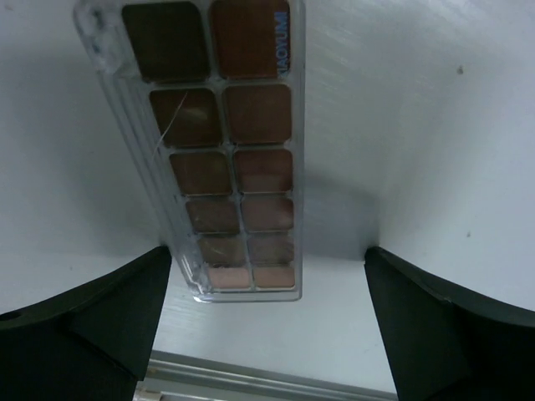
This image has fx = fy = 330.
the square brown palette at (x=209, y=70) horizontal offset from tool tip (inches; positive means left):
0.6
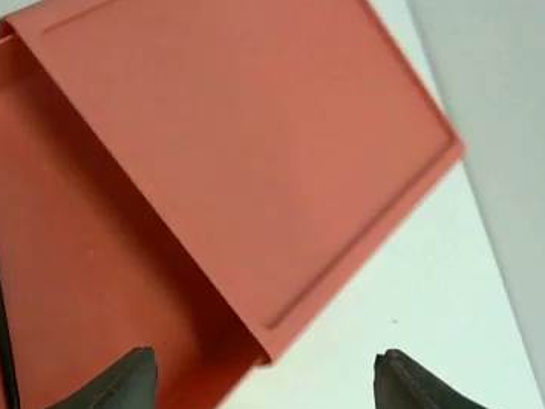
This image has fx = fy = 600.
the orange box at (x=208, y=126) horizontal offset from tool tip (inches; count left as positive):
1.1
